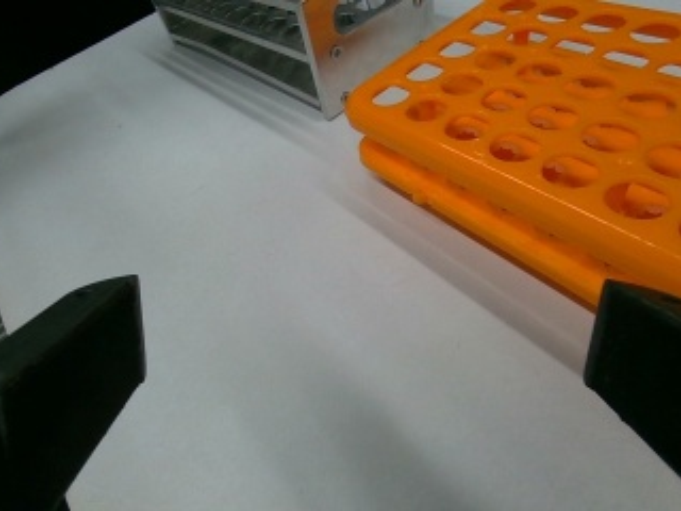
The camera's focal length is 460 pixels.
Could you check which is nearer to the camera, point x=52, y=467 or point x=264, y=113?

Point x=52, y=467.

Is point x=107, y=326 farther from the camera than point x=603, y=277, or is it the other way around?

Point x=603, y=277.

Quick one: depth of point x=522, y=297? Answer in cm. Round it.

19 cm.

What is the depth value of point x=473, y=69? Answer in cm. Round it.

21 cm.

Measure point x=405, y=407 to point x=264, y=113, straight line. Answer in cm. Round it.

23 cm.

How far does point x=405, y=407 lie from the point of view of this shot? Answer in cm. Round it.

17 cm.

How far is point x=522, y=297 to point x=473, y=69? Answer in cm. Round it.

10 cm.

